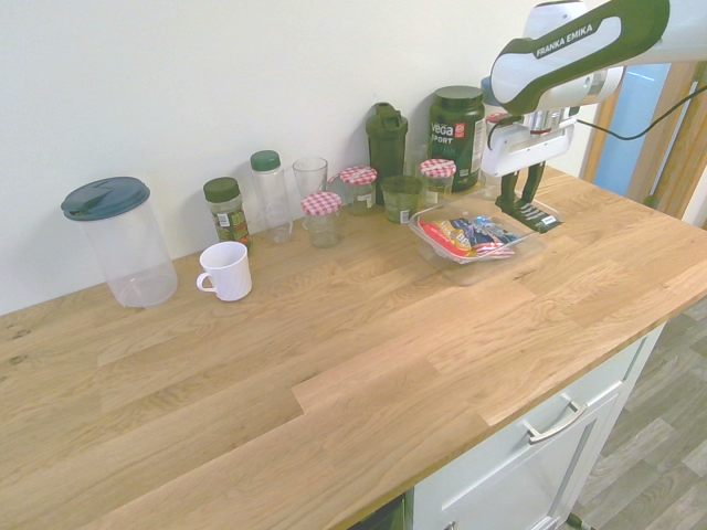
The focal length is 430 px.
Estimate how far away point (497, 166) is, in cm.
72.9
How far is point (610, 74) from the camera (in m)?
0.578
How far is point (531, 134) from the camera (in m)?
0.728
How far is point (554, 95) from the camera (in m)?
0.576
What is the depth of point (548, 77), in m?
0.527
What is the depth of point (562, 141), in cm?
78.6
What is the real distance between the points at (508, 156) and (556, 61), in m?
0.228
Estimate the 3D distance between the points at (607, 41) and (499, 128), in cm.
25.9
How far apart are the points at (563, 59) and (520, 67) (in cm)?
6.6
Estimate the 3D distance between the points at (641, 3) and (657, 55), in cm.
5.3
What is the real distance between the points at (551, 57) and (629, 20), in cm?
9.8
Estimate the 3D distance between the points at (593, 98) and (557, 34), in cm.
14.4
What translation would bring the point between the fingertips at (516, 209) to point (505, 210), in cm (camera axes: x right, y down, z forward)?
-2.7, 0.4, -1.4
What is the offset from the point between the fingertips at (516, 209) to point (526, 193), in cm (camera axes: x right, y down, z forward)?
1.6, -2.9, -0.8
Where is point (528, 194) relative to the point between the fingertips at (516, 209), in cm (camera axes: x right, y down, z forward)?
1.9, -2.6, -1.2
